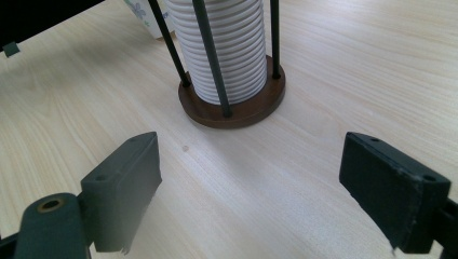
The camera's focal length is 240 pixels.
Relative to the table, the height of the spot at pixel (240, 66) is 49 mm.
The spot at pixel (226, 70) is 49 mm above the table.
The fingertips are 73 mm off the table.
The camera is 166 mm above the table.
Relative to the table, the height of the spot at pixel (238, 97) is 19 mm.
